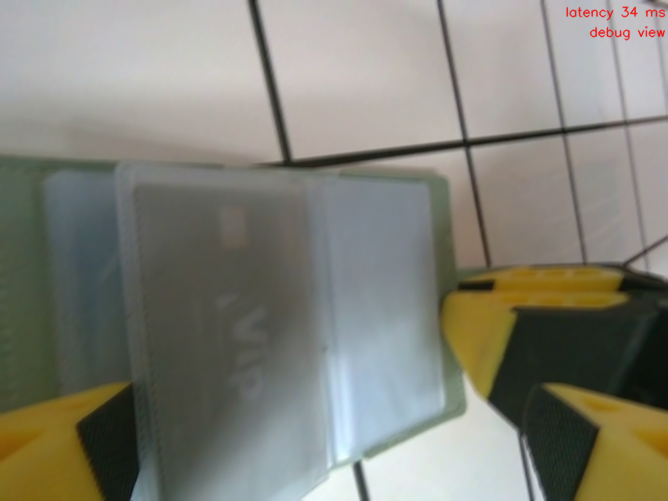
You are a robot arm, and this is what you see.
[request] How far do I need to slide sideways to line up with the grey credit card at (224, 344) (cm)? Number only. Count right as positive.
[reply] -3.1
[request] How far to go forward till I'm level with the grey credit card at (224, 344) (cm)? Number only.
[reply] 2.1
